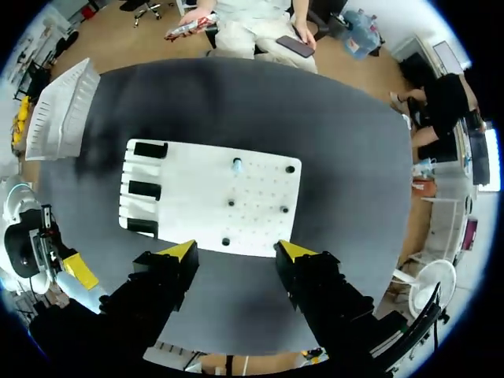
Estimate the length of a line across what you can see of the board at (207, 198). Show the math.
Physical size ≈ 15.9 cm
Edge pixels: (201, 248), (215, 146)
Size in pixels = sqrt((215 - 201)^2 + (248 - 146)^2) = 103 px
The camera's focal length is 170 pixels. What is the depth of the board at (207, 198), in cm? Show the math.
Distance from the camera = focal length * physical size / size in pixels = 170 * 15.9 / 103 = 26.2 cm
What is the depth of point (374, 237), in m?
0.263
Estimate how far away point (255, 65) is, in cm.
25.6
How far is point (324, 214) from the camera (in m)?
0.257
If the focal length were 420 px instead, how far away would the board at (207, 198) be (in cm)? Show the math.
Distance from the camera = focal length * physical size / size in pixels = 420 * 15.9 / 103 = 64.8 cm
